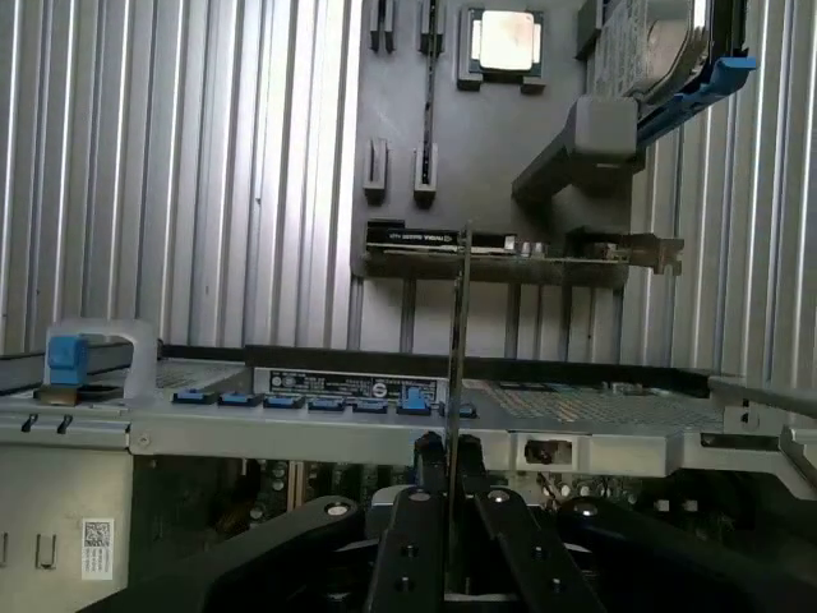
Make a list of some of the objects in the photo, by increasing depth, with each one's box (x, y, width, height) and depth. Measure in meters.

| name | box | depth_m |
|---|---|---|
| CPU processor | [457, 6, 87, 87] | 0.353 |
| gray component holder tray | [351, 0, 280, 287] | 0.366 |

